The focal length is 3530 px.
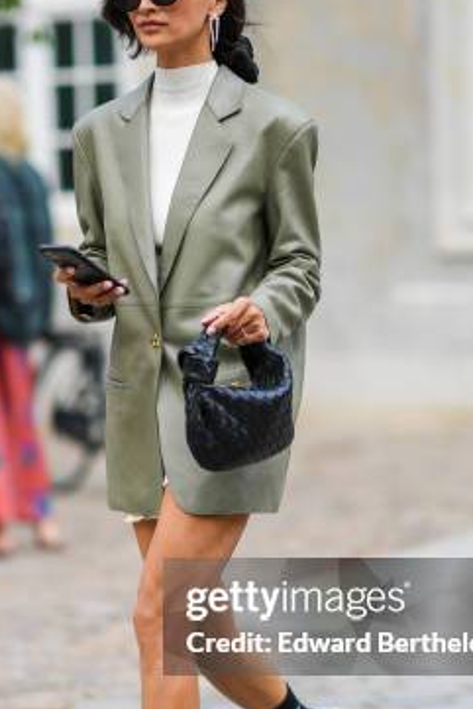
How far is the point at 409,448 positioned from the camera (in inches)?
790

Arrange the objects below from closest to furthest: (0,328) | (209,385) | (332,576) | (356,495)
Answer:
(209,385) → (332,576) → (0,328) → (356,495)

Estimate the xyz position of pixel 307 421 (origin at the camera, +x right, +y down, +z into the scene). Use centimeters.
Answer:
(44, 41, 2170)

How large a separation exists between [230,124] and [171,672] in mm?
1030

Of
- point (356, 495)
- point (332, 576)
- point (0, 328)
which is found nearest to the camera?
point (332, 576)

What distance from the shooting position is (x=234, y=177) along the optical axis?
6553mm

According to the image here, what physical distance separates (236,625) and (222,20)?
1.18 meters

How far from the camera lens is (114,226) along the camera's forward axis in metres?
6.66

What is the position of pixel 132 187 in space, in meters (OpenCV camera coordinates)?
(-0.20, -0.31, 6.65)

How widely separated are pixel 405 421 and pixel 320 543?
6881 millimetres

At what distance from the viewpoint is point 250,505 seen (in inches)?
258

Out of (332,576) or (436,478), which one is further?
(436,478)

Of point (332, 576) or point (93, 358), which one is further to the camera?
point (93, 358)

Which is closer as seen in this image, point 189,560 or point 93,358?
point 189,560

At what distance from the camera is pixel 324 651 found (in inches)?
399

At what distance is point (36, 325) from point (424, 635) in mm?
5683

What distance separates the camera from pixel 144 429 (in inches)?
260

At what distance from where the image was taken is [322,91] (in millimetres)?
21481

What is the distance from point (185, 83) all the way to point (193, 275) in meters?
0.41

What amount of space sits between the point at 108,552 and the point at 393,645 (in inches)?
213

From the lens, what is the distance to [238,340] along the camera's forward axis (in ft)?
20.6

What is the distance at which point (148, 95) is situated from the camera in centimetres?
683

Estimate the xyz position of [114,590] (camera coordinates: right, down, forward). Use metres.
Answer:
(-0.45, 0.87, 13.08)
